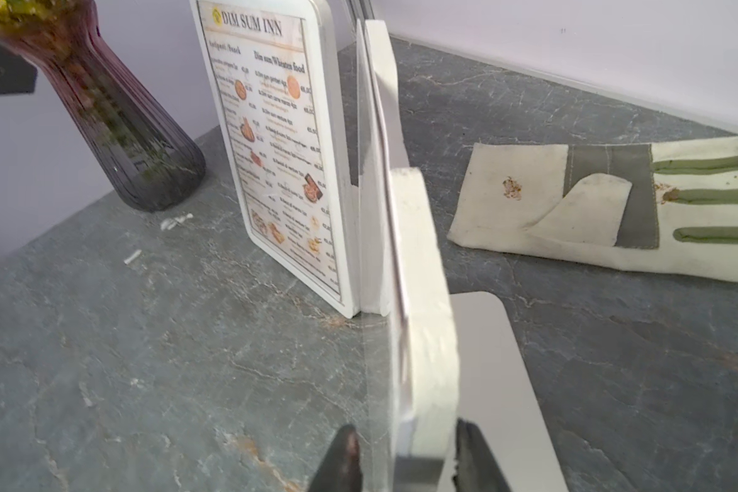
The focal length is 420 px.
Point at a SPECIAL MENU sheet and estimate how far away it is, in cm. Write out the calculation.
Pixel: (251, 39)
Edge pixels: (252, 9), (316, 281)
Apparent span = √((316 − 252)² + (281 − 9)²) = 279 px
True span ≈ 19.3 cm
Depth = focal length × true span / apparent span = 420 × 19.3 / 279 = 29.1 cm
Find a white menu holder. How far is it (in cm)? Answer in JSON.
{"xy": [499, 406], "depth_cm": 26.7}
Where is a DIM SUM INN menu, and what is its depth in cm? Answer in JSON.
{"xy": [277, 97], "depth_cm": 28.7}
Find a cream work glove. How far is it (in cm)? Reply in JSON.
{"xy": [650, 207], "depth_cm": 33.6}
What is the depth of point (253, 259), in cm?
41.2
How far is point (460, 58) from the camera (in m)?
0.59
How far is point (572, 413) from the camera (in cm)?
25.6
